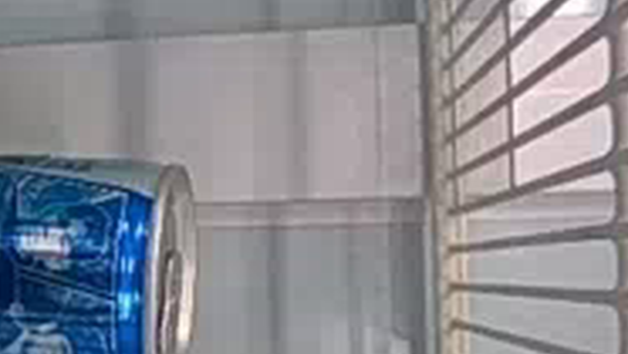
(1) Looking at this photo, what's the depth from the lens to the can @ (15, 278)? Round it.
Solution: Roughly 13 centimetres.
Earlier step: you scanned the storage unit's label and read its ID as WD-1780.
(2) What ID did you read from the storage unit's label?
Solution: The ID I read from the storage unit's label was WD-1780.
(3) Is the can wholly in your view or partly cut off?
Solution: The can is partly cut off by the left edge of my view.
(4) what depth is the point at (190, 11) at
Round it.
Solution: Estimated at 38 centimetres.
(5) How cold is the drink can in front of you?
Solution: I can't tell how cold the can is from a photo.
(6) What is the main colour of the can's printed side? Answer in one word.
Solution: Blue
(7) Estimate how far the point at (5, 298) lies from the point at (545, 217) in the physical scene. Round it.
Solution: Around 30 centimetres, point to point.
